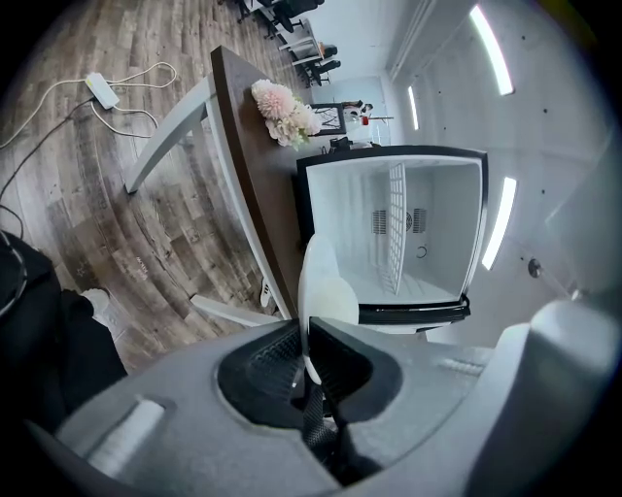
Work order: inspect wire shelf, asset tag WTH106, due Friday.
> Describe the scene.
A gripper is holding a smooth white object near an open box-like appliance with a wire shelf, which sits on a table with some flowers. The room has a wood-look floor, bright ceiling lights and office chairs in the background. The view is turned sideways.
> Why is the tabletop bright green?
The tabletop isn't green; it's dark brown.
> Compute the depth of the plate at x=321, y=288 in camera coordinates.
That's 5.4 inches.
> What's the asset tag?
WTH106
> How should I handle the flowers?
Hold them gently low down by the stems so the petals don't get crushed.
